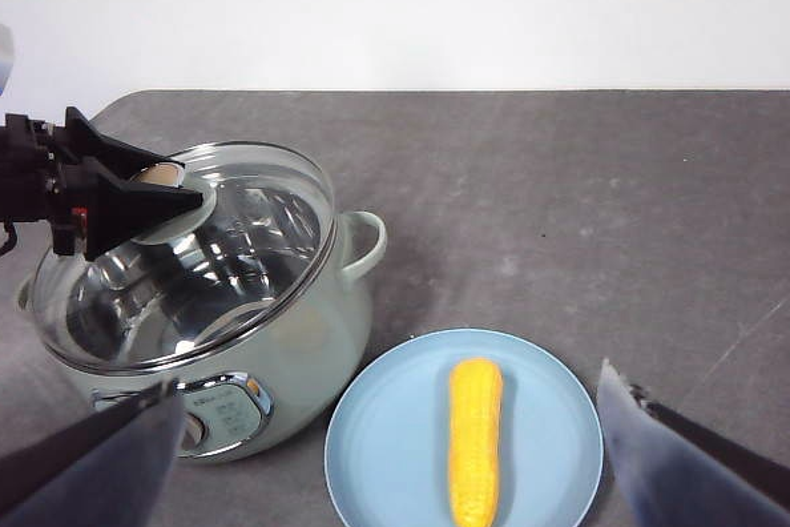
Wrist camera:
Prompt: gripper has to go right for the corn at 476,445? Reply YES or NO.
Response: YES.

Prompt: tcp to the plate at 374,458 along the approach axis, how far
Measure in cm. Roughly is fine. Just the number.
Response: 26

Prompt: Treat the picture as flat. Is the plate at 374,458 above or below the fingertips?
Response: Below.

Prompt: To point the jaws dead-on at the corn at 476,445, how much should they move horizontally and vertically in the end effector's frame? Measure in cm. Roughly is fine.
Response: 6 to the right, then 18 down

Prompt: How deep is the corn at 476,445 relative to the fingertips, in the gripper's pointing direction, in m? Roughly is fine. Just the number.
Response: 0.23

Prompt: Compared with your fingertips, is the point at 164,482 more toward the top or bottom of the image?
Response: Bottom.

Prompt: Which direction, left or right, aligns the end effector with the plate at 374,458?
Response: left

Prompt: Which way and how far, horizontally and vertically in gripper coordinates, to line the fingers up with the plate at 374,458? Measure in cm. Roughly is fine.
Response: 2 to the left, then 22 down

